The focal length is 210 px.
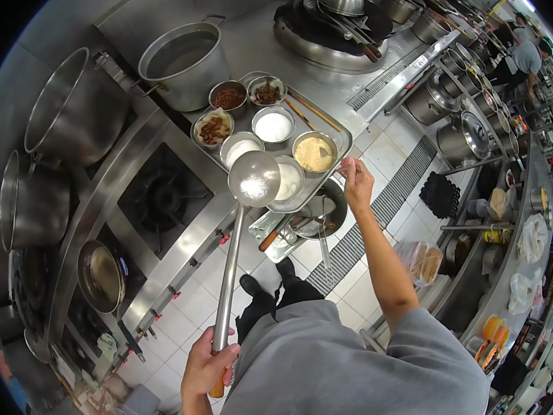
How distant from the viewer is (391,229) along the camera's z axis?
4.618ft

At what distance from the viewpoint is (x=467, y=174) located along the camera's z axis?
57.36 inches

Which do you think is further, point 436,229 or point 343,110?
point 436,229

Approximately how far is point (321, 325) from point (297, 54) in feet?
3.141

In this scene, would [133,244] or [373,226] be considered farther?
[133,244]

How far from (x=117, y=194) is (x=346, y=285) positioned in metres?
1.437

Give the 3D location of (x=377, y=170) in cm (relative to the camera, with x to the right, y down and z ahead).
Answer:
(75.6, -28.7, 146.7)

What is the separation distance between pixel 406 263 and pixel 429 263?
0.163 m

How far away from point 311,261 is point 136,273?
109.1 centimetres

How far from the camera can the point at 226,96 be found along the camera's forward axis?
0.616 metres

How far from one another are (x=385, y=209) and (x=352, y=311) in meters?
0.790

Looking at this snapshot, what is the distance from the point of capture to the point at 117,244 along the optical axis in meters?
0.629

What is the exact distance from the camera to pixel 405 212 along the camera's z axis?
55.34 inches

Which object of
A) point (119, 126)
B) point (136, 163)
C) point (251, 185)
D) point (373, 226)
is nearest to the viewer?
point (373, 226)

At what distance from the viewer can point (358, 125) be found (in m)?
0.655

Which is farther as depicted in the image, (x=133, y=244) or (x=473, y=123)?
(x=473, y=123)

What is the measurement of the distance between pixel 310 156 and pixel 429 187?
1380 mm

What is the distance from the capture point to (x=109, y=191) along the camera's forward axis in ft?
2.079

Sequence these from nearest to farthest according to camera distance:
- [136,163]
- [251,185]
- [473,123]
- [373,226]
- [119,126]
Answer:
[373,226], [251,185], [119,126], [136,163], [473,123]

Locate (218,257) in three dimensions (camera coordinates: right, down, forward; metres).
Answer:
(-0.390, 0.331, 1.366)

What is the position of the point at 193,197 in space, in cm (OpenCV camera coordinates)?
(-26.9, -3.6, 65.1)

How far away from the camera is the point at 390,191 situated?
142.2 centimetres

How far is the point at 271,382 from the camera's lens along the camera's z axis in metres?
0.244
